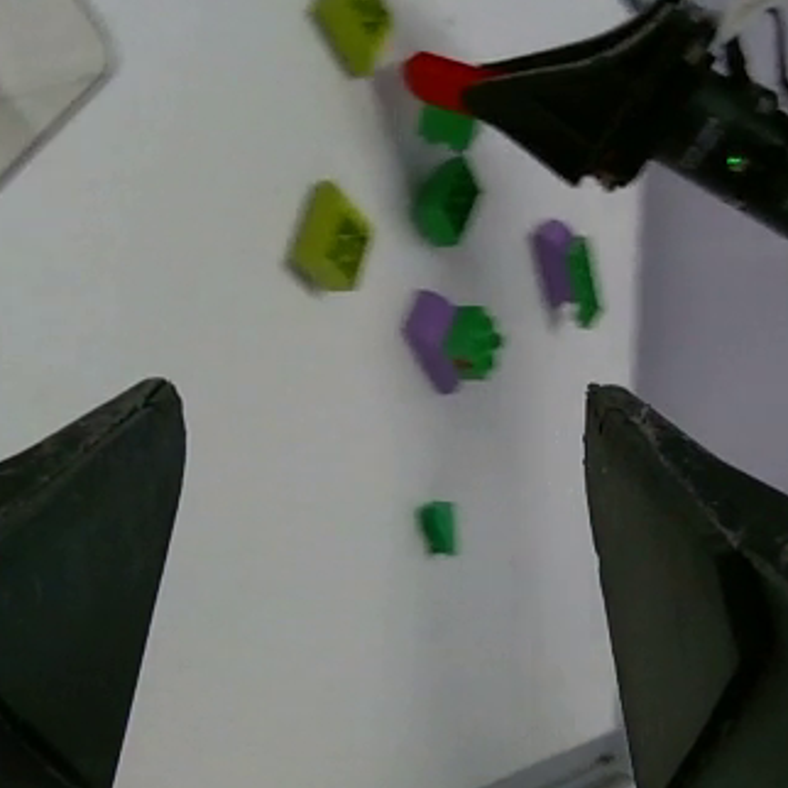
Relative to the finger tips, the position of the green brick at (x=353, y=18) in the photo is higher.
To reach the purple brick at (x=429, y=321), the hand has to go right.
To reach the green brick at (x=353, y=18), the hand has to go left.
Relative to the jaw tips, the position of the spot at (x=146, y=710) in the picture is lower.
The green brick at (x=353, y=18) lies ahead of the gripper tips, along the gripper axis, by 0.335 m.
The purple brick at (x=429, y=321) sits 0.559 m from the camera.
